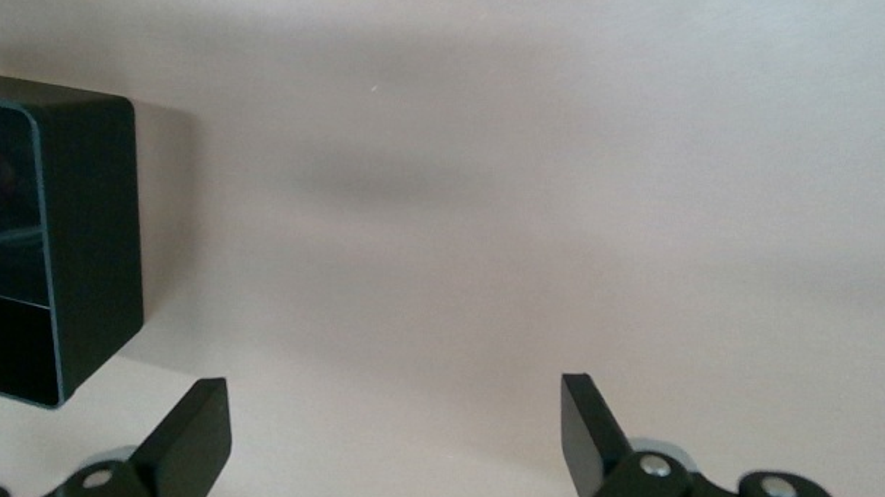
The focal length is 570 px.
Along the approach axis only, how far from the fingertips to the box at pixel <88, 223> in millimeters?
269 mm
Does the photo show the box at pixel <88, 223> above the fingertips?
yes
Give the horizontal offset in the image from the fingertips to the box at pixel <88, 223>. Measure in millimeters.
251 mm to the left
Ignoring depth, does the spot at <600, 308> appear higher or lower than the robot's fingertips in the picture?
higher
